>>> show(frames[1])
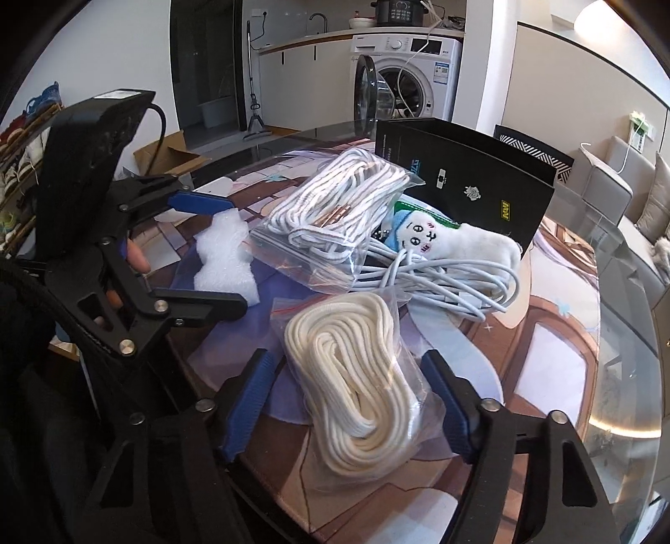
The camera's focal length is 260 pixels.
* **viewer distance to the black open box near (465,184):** 17.8 cm
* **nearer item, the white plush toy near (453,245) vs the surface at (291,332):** the surface at (291,332)
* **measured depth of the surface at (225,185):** 27.4 cm
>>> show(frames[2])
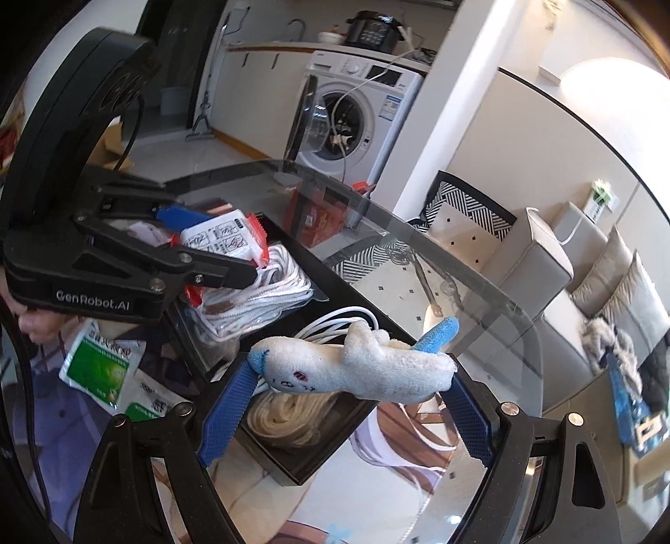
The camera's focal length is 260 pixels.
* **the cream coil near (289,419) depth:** 15.2 cm
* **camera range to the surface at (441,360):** 9.1 cm
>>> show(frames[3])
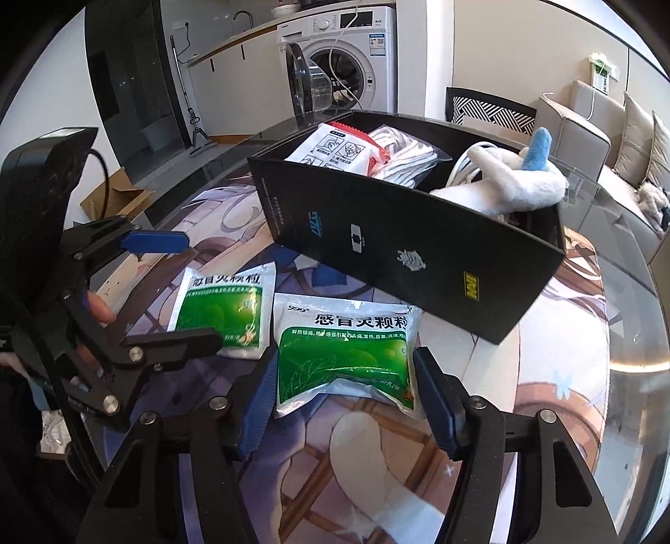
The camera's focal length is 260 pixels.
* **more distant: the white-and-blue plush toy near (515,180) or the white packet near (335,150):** the white packet
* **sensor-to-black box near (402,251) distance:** 12.5 cm
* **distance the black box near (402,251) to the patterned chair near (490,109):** 156.2 cm
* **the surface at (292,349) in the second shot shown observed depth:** 10.3 cm
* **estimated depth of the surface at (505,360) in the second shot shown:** 33.3 cm
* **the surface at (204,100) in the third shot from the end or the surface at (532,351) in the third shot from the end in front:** the surface at (532,351) in the third shot from the end
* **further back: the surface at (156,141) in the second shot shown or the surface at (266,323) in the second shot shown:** the surface at (156,141) in the second shot shown
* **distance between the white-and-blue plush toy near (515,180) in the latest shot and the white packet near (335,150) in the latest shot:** 10.2 cm
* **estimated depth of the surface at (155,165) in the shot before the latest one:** 119.0 cm
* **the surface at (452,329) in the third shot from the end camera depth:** 14.4 cm
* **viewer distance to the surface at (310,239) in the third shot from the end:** 15.0 cm
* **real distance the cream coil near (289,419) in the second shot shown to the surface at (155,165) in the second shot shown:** 184.3 cm
